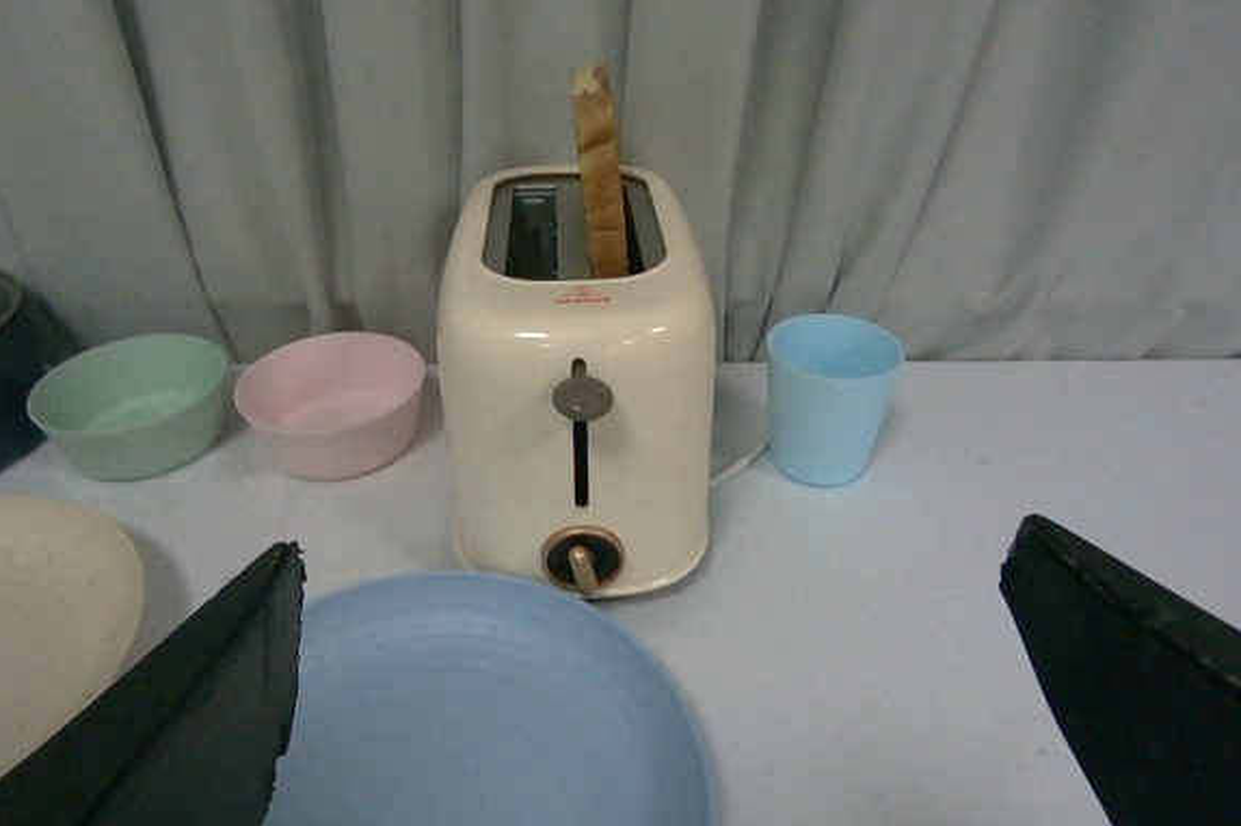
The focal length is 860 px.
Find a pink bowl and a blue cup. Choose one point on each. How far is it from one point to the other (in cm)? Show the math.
Pink bowl: pixel (329, 403), depth ≈ 58.1 cm
Blue cup: pixel (839, 429), depth ≈ 47.7 cm
Gap across the image ≈ 30.9 cm
Depth gap = 58.1 − 47.7 = 10.4 cm
Straight-line distance = √(gap across the image² + depth gap²) = √(30.9² + 10.4²) = 32.6 cm
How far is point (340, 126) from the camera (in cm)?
50.5
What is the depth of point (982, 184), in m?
0.53
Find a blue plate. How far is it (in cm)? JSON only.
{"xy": [485, 721], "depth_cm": 36.9}
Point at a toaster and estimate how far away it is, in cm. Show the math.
Position in the image: (576, 377)
Opposite edges: (439, 380), (712, 380)
Size in the image = 712 − 439 = 273 px
Actual size ≈ 12.0 cm
Depth = focal length × actual size ÷ size in the image = 860 × 12.0 ÷ 273 = 37.8 cm
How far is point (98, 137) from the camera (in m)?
0.51
